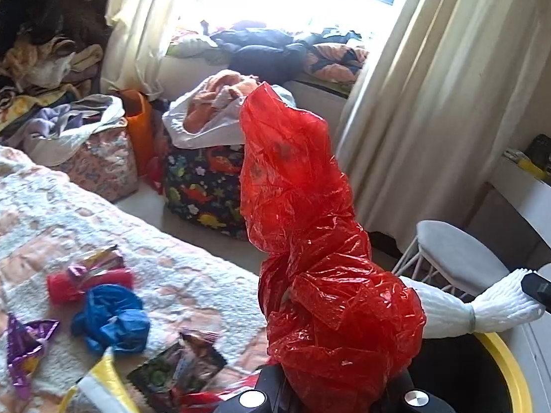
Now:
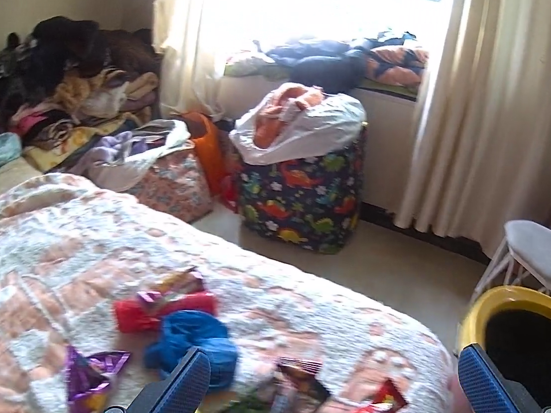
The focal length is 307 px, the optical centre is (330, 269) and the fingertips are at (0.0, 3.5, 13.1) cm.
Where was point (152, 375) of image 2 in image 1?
[77, 341]
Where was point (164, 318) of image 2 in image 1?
[89, 290]
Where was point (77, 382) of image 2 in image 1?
[16, 347]
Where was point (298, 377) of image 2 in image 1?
[197, 344]
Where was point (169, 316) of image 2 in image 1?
[93, 289]
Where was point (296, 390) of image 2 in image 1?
[195, 355]
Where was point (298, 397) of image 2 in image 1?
[198, 362]
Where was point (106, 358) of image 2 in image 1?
[39, 326]
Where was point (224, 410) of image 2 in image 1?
[136, 371]
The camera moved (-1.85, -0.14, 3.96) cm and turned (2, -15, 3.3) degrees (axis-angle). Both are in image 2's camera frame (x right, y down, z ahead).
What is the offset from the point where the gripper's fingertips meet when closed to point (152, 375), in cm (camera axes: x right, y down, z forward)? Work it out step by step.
Match in image 1: (77, 341)
Lens distortion: too large to triangulate
Estimated depth ≈ 19.9 cm
Right of the camera ≈ -13.8 cm
Down from the camera ≈ 8.2 cm
From the fingertips = (right, down, depth) - fingertips = (-13.8, 8.2, 19.9) - (0.0, 3.5, 13.1) = (-13.8, 4.7, 6.8) cm
Between the fingers? no
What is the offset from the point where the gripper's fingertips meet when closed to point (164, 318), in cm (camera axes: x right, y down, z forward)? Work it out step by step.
Match in image 1: (89, 290)
Lens distortion: too large to triangulate
Estimated depth ≈ 21.5 cm
Right of the camera ≈ -13.1 cm
Down from the camera ≈ 3.9 cm
From the fingertips = (right, down, depth) - fingertips = (-13.1, 3.9, 21.5) - (0.0, 3.5, 13.1) = (-13.1, 0.4, 8.4) cm
Between the fingers? no
